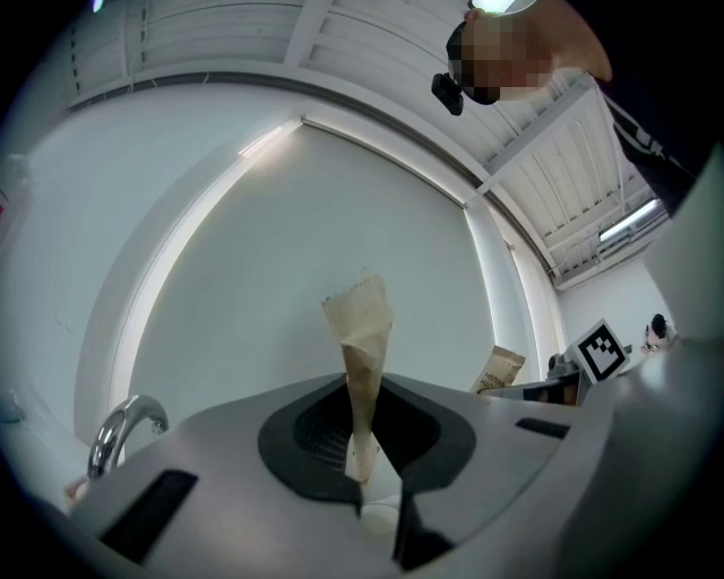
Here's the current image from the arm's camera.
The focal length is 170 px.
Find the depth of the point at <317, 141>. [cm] approximately 87.5 cm
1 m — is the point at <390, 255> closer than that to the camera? yes
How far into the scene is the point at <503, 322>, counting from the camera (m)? approximately 0.951 m
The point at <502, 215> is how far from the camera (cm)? approximately 160.9 cm
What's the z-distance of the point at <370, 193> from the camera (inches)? approximately 34.1 in
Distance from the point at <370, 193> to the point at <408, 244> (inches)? approximately 14.0 in
